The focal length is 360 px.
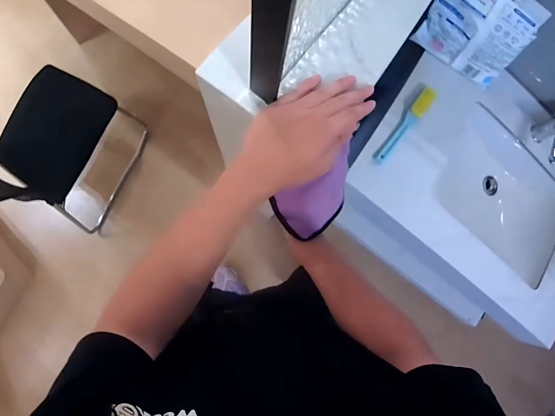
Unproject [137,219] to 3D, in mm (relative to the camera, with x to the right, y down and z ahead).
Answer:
(-602, 59, 1468)

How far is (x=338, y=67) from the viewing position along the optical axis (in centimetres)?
43.3

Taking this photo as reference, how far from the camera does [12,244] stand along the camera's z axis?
1.36 m

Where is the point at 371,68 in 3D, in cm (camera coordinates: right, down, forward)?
(12.7, -18.0, 43.8)

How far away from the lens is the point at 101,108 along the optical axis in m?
1.09

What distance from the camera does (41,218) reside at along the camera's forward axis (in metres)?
1.35

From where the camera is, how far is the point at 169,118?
145.2 centimetres

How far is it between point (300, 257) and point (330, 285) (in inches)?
2.87

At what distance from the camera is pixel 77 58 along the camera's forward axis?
1489mm

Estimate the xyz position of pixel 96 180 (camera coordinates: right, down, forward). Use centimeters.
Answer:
(-83.6, -11.4, 150.9)

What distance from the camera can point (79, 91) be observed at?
1086mm

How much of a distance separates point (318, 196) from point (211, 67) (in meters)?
0.23

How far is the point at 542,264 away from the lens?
2.501 ft

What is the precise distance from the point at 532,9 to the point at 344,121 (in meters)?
0.58

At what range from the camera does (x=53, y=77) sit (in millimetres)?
1082
